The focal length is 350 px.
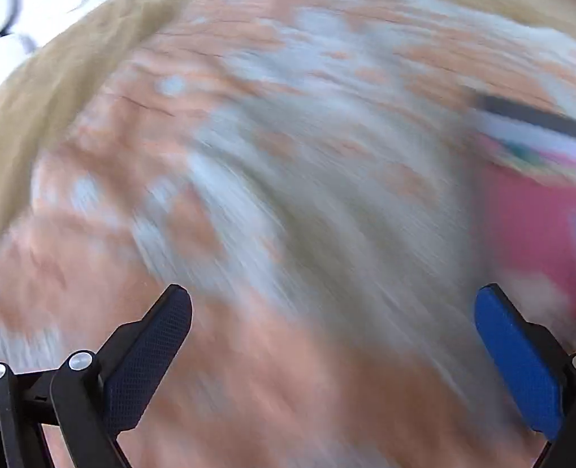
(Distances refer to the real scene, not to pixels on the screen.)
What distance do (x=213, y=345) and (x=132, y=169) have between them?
0.130m

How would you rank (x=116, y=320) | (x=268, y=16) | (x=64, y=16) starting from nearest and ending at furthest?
(x=116, y=320) → (x=268, y=16) → (x=64, y=16)

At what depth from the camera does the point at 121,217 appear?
197mm

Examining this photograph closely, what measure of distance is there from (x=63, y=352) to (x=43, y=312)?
2.9 centimetres

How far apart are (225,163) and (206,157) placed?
1.5cm

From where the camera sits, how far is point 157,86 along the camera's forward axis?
26.3cm

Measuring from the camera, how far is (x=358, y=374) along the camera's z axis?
149mm

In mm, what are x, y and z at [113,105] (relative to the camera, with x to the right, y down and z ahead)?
(-146, -100, 246)

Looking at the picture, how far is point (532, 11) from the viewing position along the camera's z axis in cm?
43.1

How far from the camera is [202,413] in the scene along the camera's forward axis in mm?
144

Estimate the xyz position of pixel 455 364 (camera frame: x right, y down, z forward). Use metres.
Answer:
(0.083, 0.070, 0.155)

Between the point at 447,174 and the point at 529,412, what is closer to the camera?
the point at 529,412

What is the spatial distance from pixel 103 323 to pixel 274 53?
262mm

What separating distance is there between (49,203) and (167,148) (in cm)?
9.4

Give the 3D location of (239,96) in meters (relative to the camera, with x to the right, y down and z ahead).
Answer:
(-0.040, -0.106, 0.256)

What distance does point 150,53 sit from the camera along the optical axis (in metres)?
0.288

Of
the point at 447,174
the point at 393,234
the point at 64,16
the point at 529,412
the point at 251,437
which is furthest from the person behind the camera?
the point at 64,16

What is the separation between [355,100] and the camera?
25.5cm

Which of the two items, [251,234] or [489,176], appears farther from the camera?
[489,176]

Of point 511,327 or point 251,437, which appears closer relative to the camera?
point 511,327

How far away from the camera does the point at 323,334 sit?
0.159 meters

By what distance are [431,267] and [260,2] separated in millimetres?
353

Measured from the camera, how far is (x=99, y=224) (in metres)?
0.192
